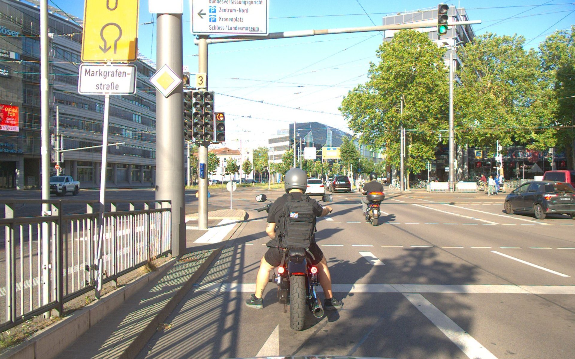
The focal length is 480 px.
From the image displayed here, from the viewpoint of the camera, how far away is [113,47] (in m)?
5.33

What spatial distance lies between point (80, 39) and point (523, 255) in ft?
29.2

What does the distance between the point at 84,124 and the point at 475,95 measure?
59399 millimetres

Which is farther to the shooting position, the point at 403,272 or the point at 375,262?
the point at 375,262

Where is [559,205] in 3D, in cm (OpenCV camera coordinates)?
(1049, 106, 1896)

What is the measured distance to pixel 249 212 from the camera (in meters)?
20.3

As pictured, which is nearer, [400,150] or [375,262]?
[375,262]

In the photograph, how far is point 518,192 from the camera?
21462 millimetres

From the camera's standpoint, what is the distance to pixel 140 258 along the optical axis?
6.43 m

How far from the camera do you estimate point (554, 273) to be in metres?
8.07

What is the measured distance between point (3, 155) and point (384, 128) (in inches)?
2005

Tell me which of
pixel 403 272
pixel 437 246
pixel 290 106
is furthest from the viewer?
pixel 290 106

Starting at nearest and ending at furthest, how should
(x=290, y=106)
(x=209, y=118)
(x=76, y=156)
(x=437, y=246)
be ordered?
(x=437, y=246) → (x=209, y=118) → (x=290, y=106) → (x=76, y=156)

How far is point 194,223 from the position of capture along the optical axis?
49.9 feet

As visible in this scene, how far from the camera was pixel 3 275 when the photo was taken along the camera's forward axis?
3.29 meters

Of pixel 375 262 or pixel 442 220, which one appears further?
pixel 442 220

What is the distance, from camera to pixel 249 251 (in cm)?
997

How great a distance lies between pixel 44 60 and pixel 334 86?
20377mm

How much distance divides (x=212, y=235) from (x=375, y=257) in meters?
4.75

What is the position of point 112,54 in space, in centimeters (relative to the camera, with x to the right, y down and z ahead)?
(-194, -126, 521)

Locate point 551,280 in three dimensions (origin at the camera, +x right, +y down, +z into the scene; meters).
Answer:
(4.03, 1.54, 7.52)

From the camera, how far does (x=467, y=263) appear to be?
8.97m

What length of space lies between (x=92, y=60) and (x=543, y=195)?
19.0 metres
